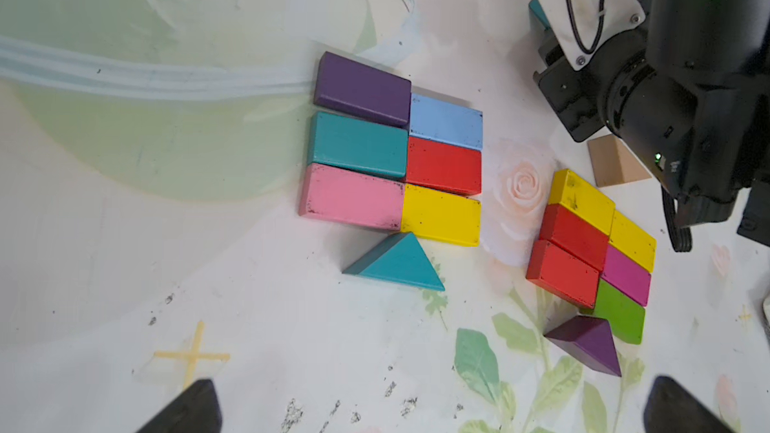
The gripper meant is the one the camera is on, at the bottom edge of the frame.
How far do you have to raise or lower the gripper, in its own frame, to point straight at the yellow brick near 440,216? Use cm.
Shift 7.2cm down.

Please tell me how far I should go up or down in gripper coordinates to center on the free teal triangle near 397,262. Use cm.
It's 7.3cm down.

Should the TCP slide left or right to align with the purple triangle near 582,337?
That's right.

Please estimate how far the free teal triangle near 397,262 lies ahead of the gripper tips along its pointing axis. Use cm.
13.6cm along the approach axis.

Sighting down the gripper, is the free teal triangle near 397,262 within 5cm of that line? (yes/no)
no

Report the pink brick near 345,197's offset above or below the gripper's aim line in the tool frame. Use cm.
Shift 4.6cm down.

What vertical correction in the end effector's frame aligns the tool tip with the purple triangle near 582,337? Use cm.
The gripper should go 16.0cm down.

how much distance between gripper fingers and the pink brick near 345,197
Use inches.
Looks like 6.8in.

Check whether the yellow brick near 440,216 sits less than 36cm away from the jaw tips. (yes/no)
yes

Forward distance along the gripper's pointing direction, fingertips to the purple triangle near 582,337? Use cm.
Something like 16.3cm.

